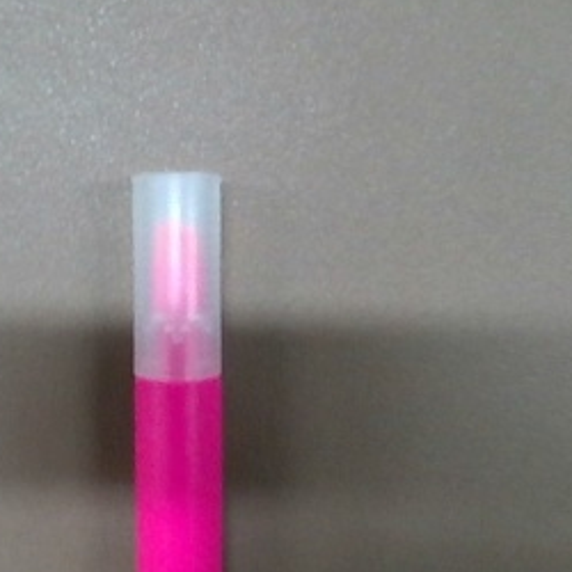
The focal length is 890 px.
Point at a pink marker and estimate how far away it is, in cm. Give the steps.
Pixel: (179, 529)
Edges: (136, 510), (223, 510)
Size in the image = 223 - 136 = 87 px
Physical size ≈ 1.5 cm
Depth = focal length * physical size / size in the image = 890 * 1.5 / 87 = 15.3 cm
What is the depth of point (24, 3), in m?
0.154
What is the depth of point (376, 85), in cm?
15.6
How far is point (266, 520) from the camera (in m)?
0.164
